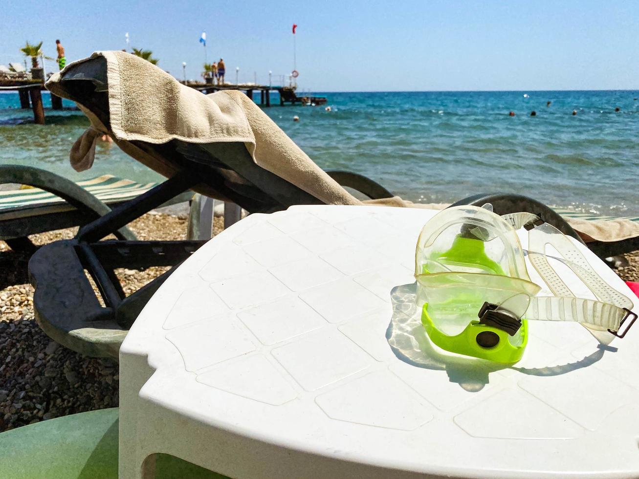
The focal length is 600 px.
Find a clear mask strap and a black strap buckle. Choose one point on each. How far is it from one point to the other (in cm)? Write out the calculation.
Clear mask strap: pixel (576, 312), depth ≈ 51.1 cm
Black strap buckle: pixel (499, 318), depth ≈ 47.5 cm
Difference across the image ≈ 7.7 cm
Depth difference = 51.1 - 47.5 = 3.6 cm
Straight-line distance = sqrt(difference across the image^2 + depth difference^2) = sqrt(7.7^2 + 3.6^2) = 8.5 cm
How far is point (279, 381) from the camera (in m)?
0.476
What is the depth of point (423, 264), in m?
0.623
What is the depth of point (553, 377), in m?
0.485
